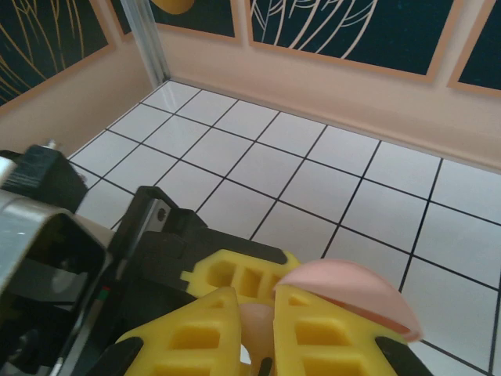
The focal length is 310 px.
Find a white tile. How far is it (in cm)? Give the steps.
Position in the image: (387, 215)
Edge pixels: (352, 203), (418, 226)
Apparent size = √((418 - 352)² + (226 - 203)²) = 70 px
Physical size ≈ 9.4 cm
Depth = focal length · physical size / apparent size = 310 · 9.4 / 70 = 41.6 cm
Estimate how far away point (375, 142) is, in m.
0.539
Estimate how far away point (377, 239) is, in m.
0.421
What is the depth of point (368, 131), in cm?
56.8
